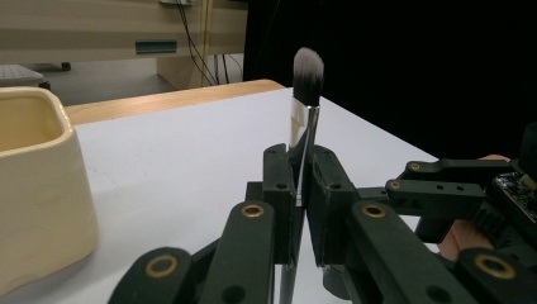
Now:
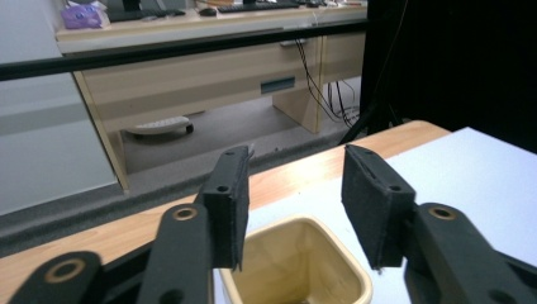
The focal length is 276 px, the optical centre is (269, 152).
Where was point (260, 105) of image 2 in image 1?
[142, 72]
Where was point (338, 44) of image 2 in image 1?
[224, 16]
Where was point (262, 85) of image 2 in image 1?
[138, 44]
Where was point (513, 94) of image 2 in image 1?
[357, 79]
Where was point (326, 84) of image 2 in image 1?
[211, 55]
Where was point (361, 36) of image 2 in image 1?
[244, 11]
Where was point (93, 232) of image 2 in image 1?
out of view
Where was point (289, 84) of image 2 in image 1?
[169, 48]
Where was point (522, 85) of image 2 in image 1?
[363, 72]
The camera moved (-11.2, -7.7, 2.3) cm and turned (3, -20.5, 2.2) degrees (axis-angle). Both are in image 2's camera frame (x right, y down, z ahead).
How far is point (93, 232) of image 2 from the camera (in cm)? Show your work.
Match in image 1: out of view, so can't triangulate
Depth by eye: about 37.5 cm
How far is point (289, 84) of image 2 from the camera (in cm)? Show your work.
Match in image 1: (169, 48)
Lens distortion: small
With the camera's turn undone = (169, 48) rotated by (-3, 20.5, -2.2) degrees = (269, 72)
Parallax in x = 269 - 289 = -20 px
Pixels from centre = 269 - 269 = 0 px
Depth = (focal length * move right - pixels from centre * move ahead) / parallax = (276 * (-11.2) - 0 * 2.3) / (-20) = (-3091.2 - 0) / (-20) = -3091.2 / (-20) = 154.6 cm
